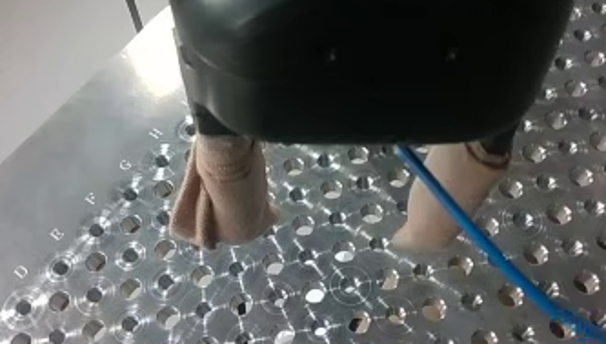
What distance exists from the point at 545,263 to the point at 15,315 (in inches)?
8.07

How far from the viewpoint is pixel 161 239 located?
227 millimetres

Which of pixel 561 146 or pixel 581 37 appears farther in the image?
pixel 581 37

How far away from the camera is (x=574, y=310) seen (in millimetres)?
196

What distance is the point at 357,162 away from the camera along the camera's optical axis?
236 millimetres

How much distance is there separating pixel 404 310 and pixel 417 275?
16mm

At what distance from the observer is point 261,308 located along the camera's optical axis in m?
0.208

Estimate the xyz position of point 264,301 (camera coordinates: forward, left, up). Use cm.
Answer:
(21.0, 1.5, -4.9)

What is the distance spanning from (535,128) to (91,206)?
19.2 centimetres

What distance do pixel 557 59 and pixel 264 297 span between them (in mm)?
169

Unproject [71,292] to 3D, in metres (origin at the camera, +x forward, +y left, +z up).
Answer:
(0.219, 0.092, -0.048)

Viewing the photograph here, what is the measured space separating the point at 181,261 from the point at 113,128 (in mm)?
77

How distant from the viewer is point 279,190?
233mm

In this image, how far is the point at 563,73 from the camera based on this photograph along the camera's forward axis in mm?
248

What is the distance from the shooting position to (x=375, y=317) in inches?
7.96

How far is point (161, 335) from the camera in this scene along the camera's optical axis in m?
0.207

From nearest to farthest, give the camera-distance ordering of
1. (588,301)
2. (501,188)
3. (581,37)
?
(588,301), (501,188), (581,37)

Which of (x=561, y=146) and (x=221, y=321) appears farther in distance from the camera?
(x=561, y=146)

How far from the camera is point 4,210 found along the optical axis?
0.241 m

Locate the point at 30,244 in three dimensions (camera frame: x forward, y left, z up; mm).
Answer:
(231, 114, -30)

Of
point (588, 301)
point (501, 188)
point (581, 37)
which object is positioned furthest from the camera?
point (581, 37)

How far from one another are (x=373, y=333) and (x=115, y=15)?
1.218 meters
